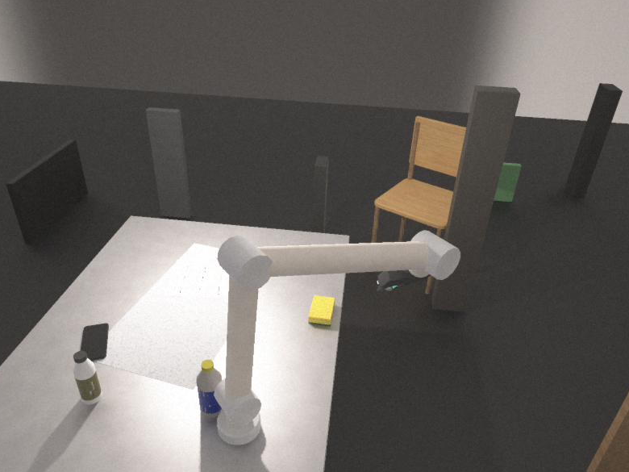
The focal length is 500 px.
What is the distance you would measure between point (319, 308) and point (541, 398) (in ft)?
4.263

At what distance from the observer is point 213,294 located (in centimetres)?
168.1

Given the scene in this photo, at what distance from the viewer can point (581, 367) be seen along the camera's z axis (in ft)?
7.944

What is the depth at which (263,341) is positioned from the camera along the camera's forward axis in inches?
59.06

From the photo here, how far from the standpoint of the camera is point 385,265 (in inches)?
41.98

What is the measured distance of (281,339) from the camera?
151.1 centimetres

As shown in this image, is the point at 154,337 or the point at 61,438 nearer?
the point at 61,438

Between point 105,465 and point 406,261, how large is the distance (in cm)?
82.6

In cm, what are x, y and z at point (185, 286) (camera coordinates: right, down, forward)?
(-43.9, 17.4, 170.9)

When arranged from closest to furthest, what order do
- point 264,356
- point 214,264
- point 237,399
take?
1. point 237,399
2. point 264,356
3. point 214,264

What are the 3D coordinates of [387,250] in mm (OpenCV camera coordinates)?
(155, 31, 1066)

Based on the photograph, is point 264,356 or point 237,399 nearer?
point 237,399

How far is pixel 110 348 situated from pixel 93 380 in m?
0.203

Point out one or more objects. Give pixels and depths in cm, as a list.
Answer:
- bottle [86, 378]: 124.0 cm
- phone [95, 341]: 146.3 cm
- sponge [322, 311]: 158.3 cm

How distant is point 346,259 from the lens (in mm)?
1035

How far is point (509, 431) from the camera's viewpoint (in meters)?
2.098

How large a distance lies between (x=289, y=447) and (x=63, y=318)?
33.15 inches

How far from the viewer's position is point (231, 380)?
3.684ft
